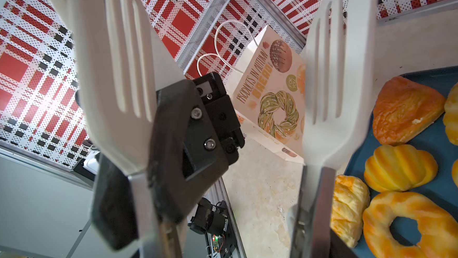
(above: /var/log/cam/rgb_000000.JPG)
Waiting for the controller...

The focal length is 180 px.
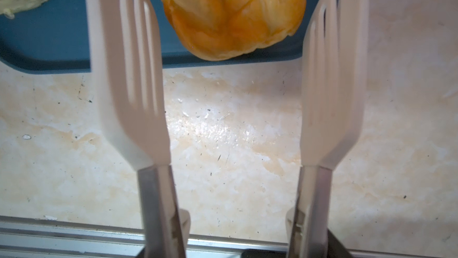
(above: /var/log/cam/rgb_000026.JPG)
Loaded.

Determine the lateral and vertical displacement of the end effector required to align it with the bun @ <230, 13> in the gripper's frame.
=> 0.4 cm to the left, then 9.4 cm up
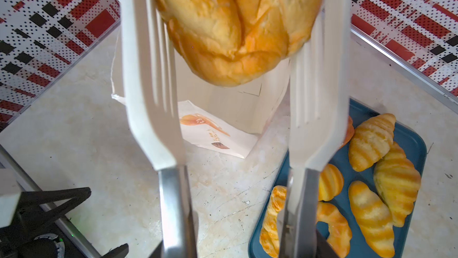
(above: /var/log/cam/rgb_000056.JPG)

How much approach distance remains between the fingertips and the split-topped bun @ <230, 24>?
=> 2.0 cm
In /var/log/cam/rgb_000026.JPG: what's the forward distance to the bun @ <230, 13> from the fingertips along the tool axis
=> 5.2 cm
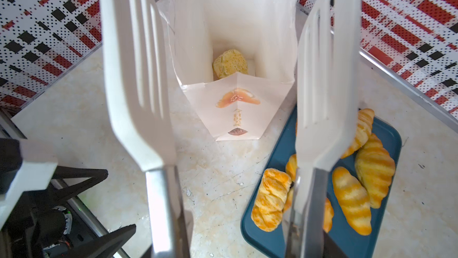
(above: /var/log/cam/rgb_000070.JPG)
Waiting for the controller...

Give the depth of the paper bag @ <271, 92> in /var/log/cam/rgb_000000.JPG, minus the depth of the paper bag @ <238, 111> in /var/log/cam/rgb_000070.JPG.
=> 14.3 cm
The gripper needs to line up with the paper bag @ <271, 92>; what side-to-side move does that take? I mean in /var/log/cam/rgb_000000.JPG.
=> 7.3 cm to the right
